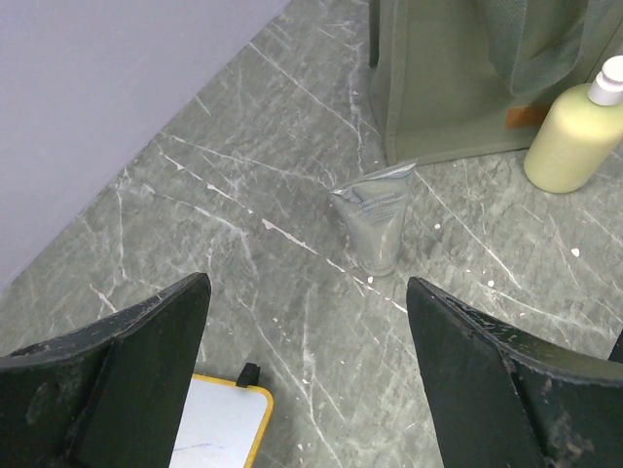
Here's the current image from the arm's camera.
The pale yellow-green bottle is how far from the camera? Report lengths in millimeters. Just the number. Answer: 400
Can you tell how far the spot at pixel (479, 132) is from the camera? Report lengths in millimeters. Just the number. Answer: 495
Is it more than 50mm from the camera to the spot at pixel (165, 340)? Answer: yes
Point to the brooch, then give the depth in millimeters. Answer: not in view
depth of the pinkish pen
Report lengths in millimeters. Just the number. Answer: not found
Where in the image do you see the olive canvas bag, and how far from the camera (in millimeters)? Answer: (438, 88), 417mm
